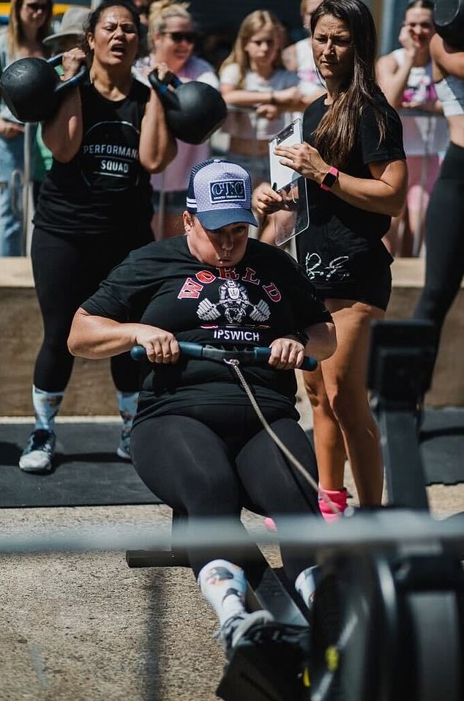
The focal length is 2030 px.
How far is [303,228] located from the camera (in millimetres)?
7380

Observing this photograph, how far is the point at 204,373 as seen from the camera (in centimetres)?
605

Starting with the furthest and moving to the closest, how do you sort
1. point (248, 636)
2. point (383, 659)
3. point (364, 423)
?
point (364, 423), point (248, 636), point (383, 659)

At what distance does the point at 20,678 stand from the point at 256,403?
1.04m

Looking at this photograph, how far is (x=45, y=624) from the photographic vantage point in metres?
6.46

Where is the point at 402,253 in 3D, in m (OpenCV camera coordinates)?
(1.08, -0.62, 12.83)

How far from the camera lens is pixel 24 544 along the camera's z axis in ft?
10.8

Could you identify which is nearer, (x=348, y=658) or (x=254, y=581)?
(x=348, y=658)

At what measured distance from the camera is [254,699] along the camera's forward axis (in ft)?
16.4

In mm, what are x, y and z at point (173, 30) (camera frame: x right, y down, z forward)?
(-351, -1904, 12071)

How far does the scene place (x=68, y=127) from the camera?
8.33 m

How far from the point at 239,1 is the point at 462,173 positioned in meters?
15.9

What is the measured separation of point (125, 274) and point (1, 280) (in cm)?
426

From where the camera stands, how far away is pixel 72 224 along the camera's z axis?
8.71m

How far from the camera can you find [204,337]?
614 centimetres

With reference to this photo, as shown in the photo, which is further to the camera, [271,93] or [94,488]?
[271,93]

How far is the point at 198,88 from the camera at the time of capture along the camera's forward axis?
28.3ft

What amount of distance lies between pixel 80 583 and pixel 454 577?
3.23 metres

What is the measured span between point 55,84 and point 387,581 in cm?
468

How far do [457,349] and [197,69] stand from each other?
2537mm

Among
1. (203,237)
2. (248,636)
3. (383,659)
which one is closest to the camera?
(383,659)

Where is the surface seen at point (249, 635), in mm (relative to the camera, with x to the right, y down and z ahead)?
(41, 674, 4799)

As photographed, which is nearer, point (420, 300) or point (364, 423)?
point (364, 423)
